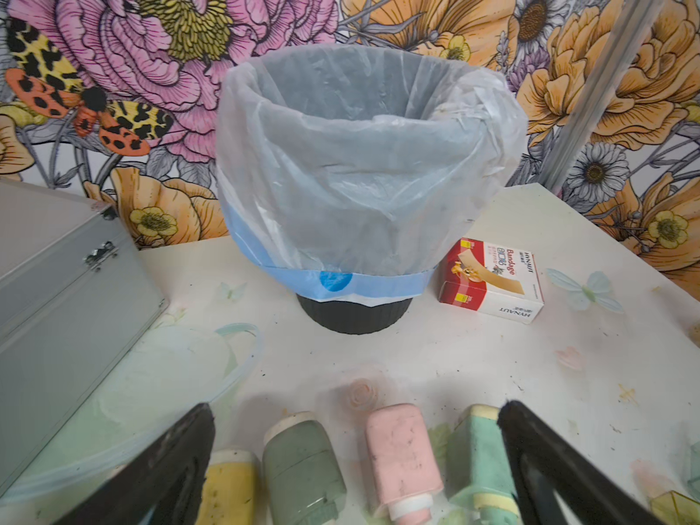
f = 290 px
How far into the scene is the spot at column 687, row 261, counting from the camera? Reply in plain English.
That's 19.8 inches.
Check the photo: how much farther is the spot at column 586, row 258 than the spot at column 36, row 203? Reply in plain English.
Depth difference is 8.1 inches.
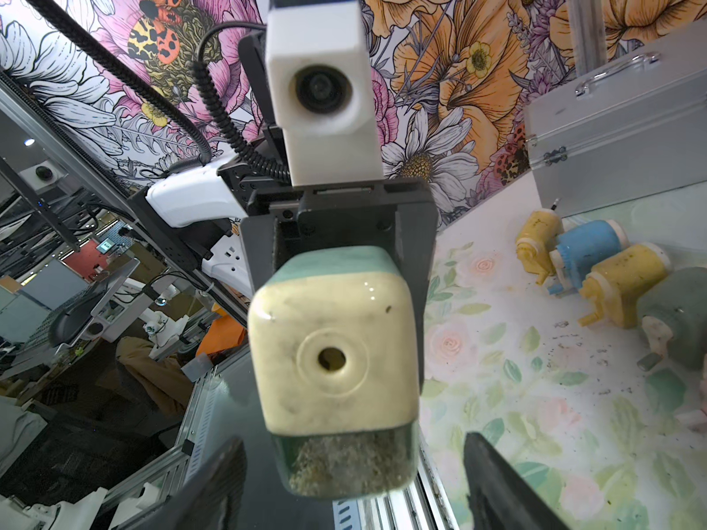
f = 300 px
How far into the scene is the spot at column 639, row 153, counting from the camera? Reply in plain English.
That's 17.9 inches.
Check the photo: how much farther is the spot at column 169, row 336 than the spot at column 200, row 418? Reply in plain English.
Depth difference is 16.3 inches.
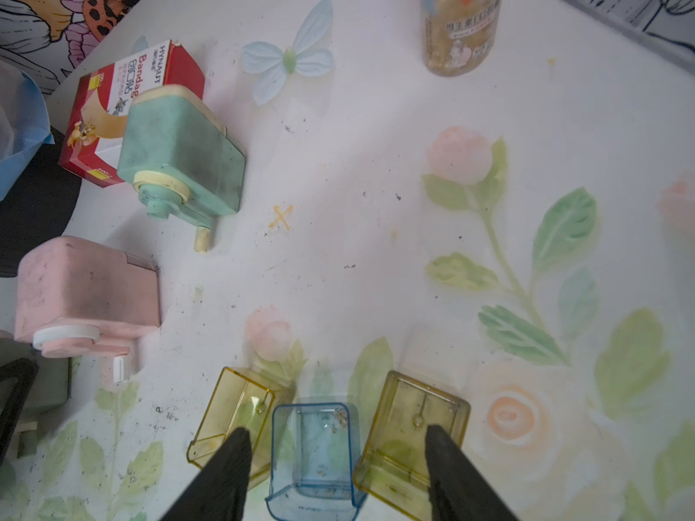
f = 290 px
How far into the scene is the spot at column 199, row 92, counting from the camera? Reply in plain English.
That's 11.9 inches.
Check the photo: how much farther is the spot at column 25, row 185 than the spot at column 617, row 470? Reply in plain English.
Depth difference is 5.5 inches.
